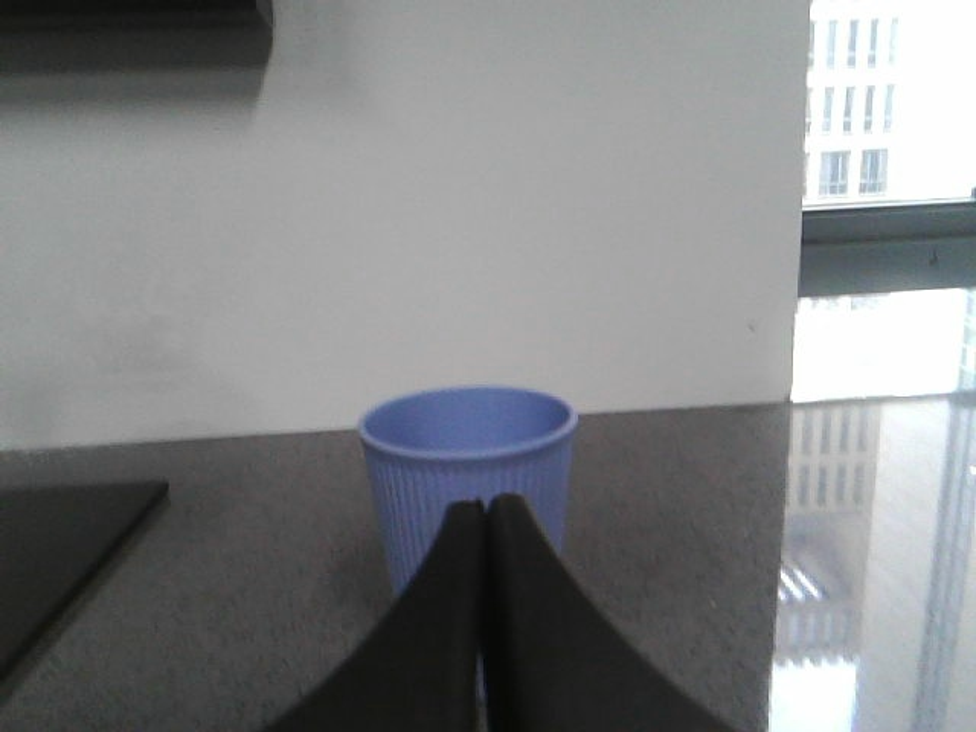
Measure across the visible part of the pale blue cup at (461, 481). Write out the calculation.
Actual size ≈ 7.4 cm
Edges: (374, 500), (571, 458)
Size in pixels = sqrt((571 - 374)^2 + (500 - 458)^2) = 201 px
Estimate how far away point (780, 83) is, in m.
0.549
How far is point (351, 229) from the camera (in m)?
0.560
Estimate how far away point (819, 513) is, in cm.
43.3
